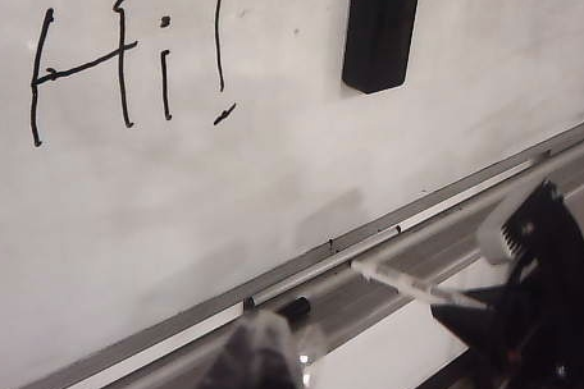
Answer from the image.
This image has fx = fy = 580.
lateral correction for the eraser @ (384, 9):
Right
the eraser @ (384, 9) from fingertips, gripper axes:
Right: 6.4 centimeters, down: 6.3 centimeters, forward: 35.0 centimeters
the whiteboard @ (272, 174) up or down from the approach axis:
Down
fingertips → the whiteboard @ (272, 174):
36.4 centimeters
